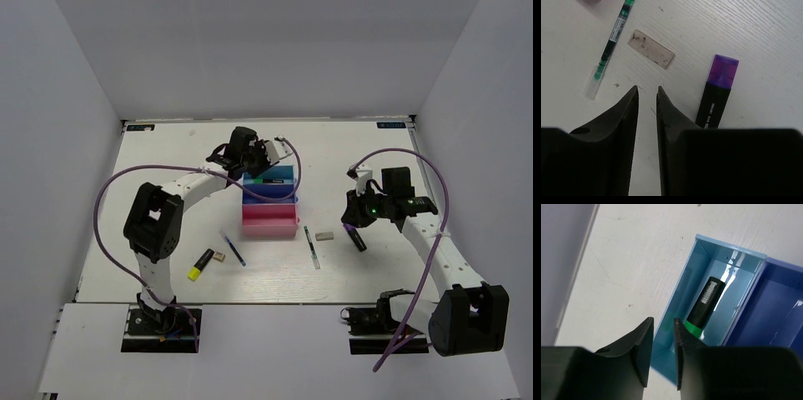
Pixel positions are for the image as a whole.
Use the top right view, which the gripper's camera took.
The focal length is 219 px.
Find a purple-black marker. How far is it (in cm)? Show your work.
Pixel: (718, 91)
Endpoints: (704, 89), (728, 96)
Size in pixels = sqrt((728 - 704)**2 + (96 - 89)**2) = 25 px
Real size ~ 2.7 cm
Distance from the camera = focal length * real size / size in pixels = 219 * 2.7 / 25 = 23.7 cm
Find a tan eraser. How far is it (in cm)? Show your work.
Pixel: (651, 49)
Endpoints: (631, 36), (670, 62)
Size in pixels = sqrt((670 - 631)**2 + (62 - 36)**2) = 47 px
Real size ~ 5.4 cm
Distance from the camera = focal length * real size / size in pixels = 219 * 5.4 / 47 = 25.2 cm
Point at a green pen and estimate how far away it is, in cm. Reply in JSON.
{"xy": [612, 45], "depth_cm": 26.8}
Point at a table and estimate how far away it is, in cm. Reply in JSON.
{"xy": [647, 91], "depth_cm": 27.1}
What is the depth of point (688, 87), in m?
0.258
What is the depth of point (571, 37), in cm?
28.8
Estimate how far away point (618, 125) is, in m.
0.083
